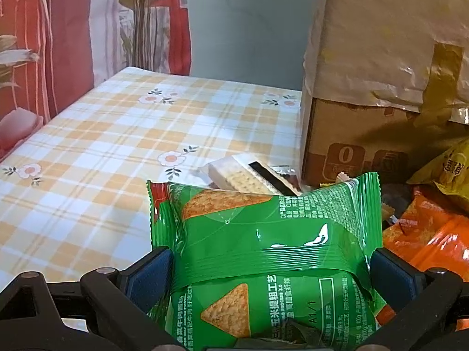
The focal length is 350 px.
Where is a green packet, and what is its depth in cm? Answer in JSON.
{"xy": [266, 266], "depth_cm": 11.9}
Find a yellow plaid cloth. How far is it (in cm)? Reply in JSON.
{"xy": [64, 207], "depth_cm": 27.9}
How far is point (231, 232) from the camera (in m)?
0.13
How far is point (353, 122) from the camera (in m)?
0.30
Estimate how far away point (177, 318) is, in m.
0.11
